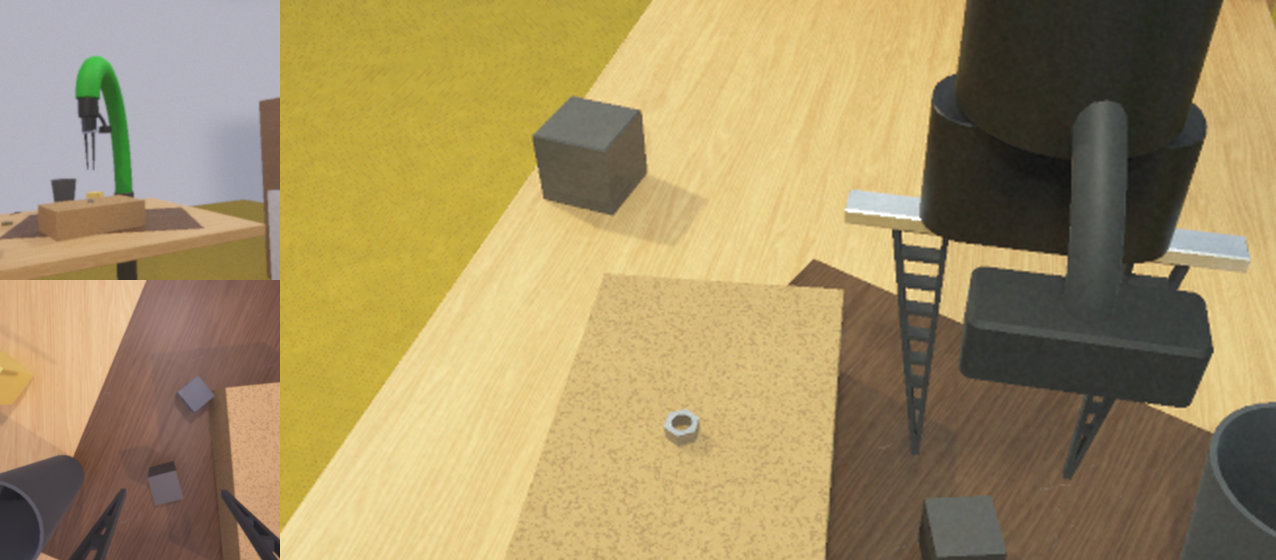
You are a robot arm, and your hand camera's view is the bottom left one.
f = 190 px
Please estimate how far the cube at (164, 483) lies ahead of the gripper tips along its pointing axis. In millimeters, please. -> 112
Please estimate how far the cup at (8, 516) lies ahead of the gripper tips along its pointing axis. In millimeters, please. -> 87
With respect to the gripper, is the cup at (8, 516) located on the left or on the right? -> left
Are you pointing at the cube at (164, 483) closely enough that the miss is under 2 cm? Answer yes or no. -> No
